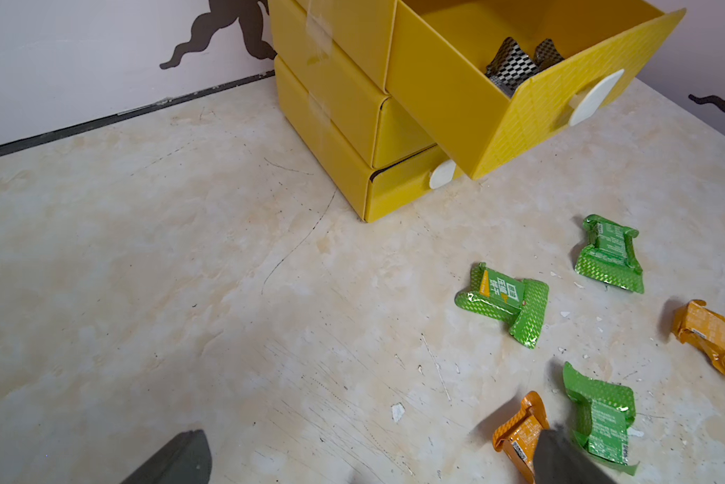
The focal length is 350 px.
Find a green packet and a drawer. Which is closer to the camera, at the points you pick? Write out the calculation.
Green packet: pixel (508, 299), depth: about 33.8 cm
Drawer: pixel (375, 123), depth: about 28.3 cm
Comparison: 28.3 < 33.8
Closer to the camera: drawer
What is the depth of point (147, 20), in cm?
42.5
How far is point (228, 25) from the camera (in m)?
0.479
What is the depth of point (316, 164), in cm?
42.9
